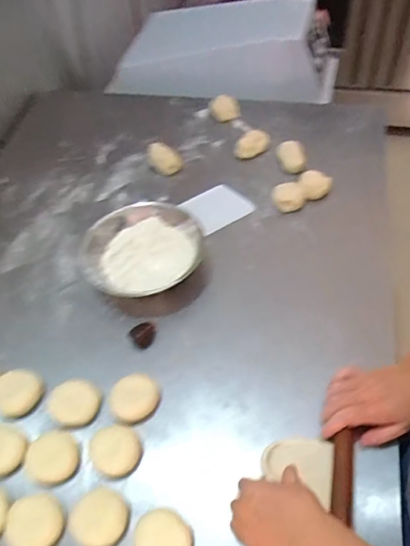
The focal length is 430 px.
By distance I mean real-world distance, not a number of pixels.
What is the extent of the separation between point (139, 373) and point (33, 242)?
0.36 m

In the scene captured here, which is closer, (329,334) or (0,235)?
(329,334)

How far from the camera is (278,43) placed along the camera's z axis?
1088mm

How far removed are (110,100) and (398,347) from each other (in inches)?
32.05

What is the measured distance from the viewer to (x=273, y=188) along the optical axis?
0.81 metres

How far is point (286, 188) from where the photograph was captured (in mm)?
801

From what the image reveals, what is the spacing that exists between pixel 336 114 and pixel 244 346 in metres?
0.58

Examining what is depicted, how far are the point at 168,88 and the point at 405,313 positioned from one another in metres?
0.74

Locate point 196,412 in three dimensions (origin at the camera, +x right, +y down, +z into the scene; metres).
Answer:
(-0.012, 0.196, 0.589)

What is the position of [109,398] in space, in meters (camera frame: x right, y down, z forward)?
(-0.127, 0.172, 0.585)

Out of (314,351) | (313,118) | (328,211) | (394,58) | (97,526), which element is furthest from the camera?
(394,58)

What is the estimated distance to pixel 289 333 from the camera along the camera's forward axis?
26.97 inches

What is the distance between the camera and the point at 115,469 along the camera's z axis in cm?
53.4

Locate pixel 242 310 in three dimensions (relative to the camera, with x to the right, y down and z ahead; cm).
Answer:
(6.3, 6.5, 70.5)

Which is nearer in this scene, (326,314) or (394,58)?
(326,314)

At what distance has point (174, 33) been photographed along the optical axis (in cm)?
118.5

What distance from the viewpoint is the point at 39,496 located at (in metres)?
0.53

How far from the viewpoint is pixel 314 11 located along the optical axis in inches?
43.90

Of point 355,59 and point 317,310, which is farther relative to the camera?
point 355,59

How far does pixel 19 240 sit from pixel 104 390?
382mm

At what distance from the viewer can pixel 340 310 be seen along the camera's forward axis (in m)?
0.71

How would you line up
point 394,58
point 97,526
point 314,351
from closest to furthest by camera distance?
point 97,526
point 314,351
point 394,58

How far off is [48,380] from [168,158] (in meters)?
0.49
